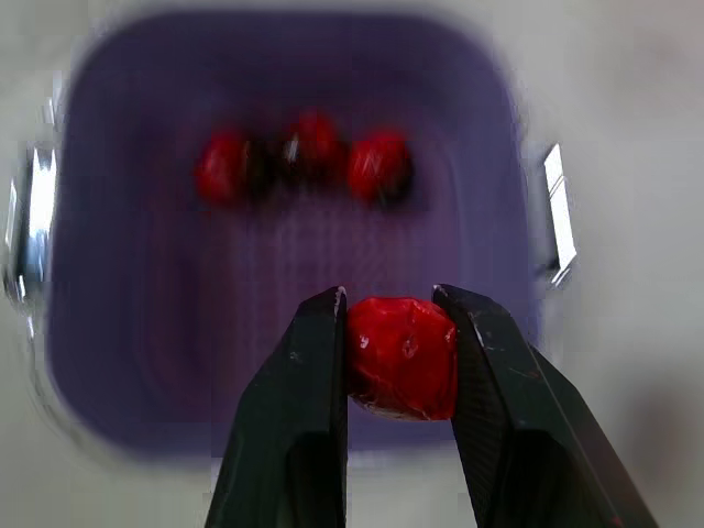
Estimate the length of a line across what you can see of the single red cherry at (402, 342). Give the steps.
True size ≈ 2.2 cm
Edges: (402, 297), (402, 418)
Size in the image = 418 - 297 = 121 px
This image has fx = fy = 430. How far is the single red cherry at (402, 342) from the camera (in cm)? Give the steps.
Distance from the camera = focal length × true size / size in the image = 430 × 2.2 / 121 = 7.8 cm
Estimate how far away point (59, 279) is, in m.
0.135
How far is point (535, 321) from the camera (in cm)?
15.6
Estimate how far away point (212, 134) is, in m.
0.185
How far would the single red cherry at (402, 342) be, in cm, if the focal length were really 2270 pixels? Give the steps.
Distance from the camera = focal length × true size / size in the image = 2270 × 2.2 / 121 = 41.3 cm
